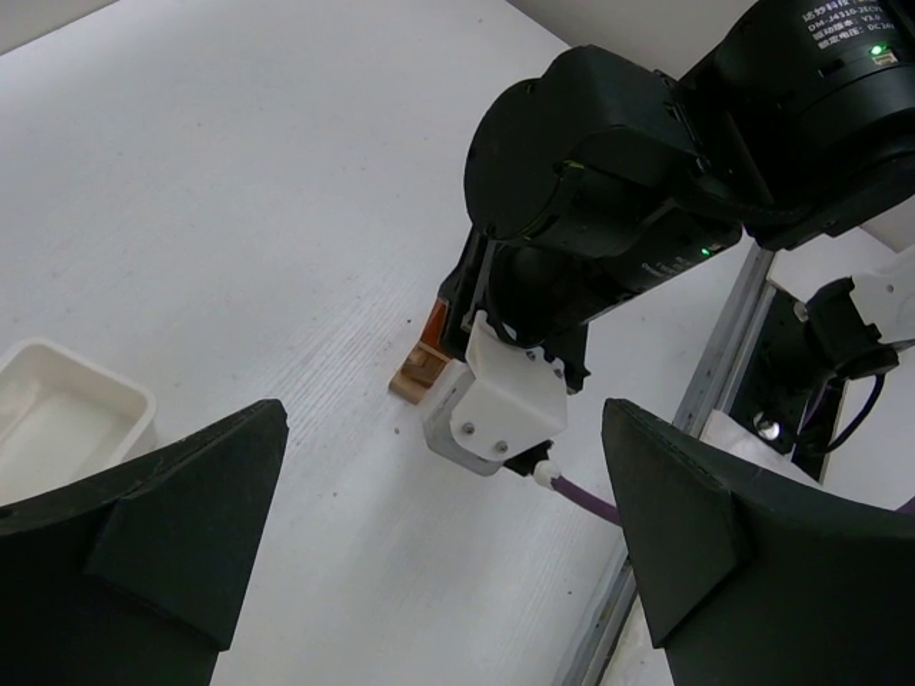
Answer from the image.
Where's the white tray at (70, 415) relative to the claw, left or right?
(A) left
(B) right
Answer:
A
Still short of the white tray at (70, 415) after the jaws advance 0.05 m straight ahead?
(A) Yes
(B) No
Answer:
A
